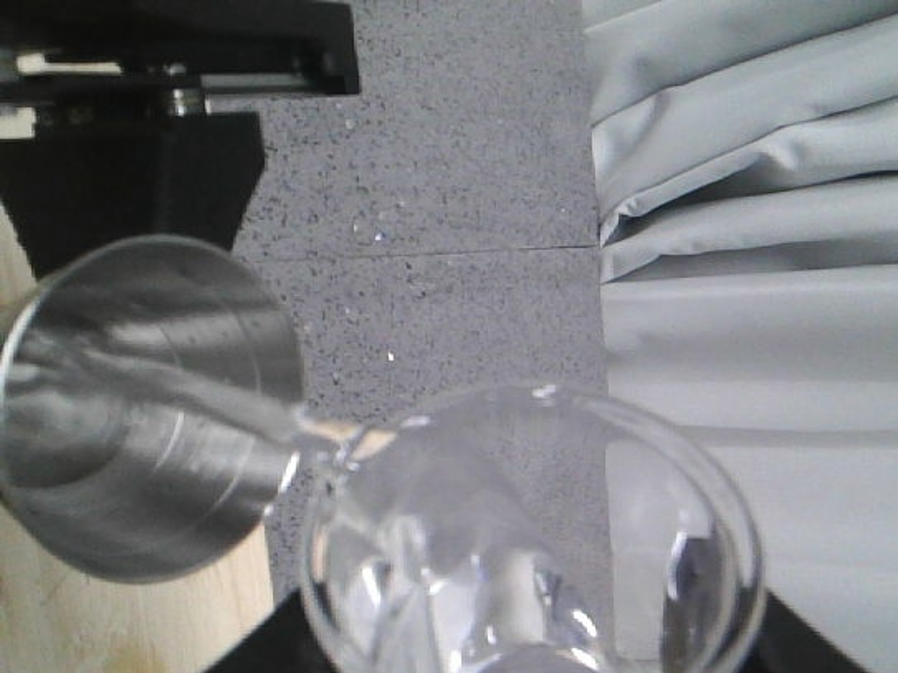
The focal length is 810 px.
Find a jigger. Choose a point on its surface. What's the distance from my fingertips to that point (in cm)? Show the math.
Where the fingertips would meet: pixel (540, 599), depth ~ 11.7 cm
Jigger: pixel (149, 414), depth ~ 12.8 cm
Ahead = object depth - fingertip depth = 12.8 - 11.7 = 1.1 cm
Right of the fingertips ~ -6.1 cm
Down from the fingertips ~ -2.6 cm
Straight-line distance = sqrt(ahead**2 + right**2 + down**2) = sqrt(1.1**2 + (-6.1)**2 + (-2.6)**2) = 6.7 cm
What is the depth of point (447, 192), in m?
0.431
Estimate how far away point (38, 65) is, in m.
0.129
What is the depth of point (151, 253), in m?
0.105
